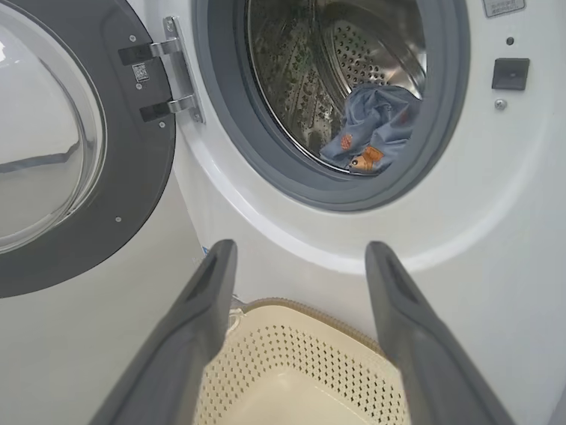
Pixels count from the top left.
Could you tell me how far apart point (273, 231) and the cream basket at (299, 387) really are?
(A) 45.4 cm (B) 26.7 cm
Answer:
B
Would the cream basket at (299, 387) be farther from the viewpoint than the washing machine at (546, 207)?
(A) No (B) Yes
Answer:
B
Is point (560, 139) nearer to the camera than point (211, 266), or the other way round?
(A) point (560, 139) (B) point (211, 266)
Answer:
B
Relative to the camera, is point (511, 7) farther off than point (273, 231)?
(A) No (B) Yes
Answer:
A
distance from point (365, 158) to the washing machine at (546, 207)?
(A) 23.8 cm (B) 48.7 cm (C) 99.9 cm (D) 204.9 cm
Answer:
A
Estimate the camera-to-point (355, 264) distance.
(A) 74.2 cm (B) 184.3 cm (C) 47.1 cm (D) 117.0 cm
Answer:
C
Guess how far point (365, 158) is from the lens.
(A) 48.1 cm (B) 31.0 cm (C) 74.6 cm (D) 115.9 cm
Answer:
A
